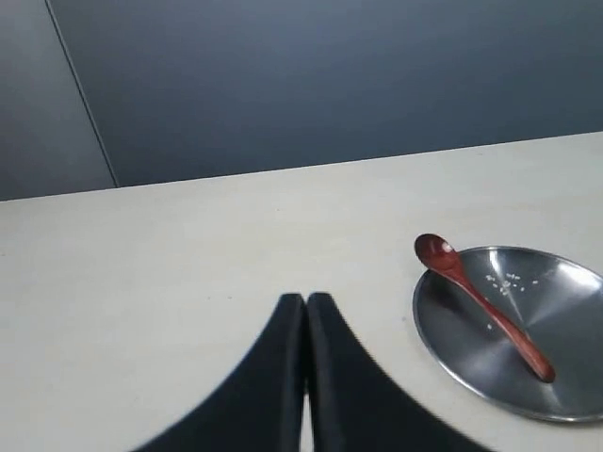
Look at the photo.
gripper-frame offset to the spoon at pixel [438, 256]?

5.6 inches to the right, 5.8 inches down, 13.0 inches forward

